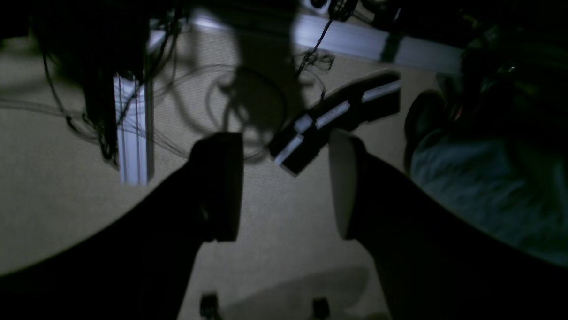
Q1. how far pixel [300, 56] from pixel [365, 39]
Give it in millimeters. No need to be exact. Don't use digits.
A1. One hundred fifteen millimetres.

Q2. What distance separates pixel [354, 32] from pixel [359, 83] in millimeters? No need to be exact. Don't use digits.
A2. One hundred twenty-nine millimetres.

Q3. How far away does pixel [359, 83] sit from the point where this was shot in millimeters? No need to be exact. Don't use digits.
A3. Five hundred twenty millimetres.

Q4. What's the 3D distance pixel [275, 54] to pixel [310, 71] in millimeters? No need to be exact. Don't use digits.
A4. Seventy-four millimetres.

Q5. What's the distance to pixel [365, 39] from the camera position in millimeters? No need to be exact. Don't use digits.
A5. Four hundred twenty-one millimetres.

Q6. Of the two, pixel [310, 71] and pixel [354, 32], which one is farther back?
A6. Pixel [310, 71].

Q7. Depth of pixel [275, 54] from the viewer in millimeters? No need to be exact. Don't use digits.
A7. Four hundred sixty-three millimetres.

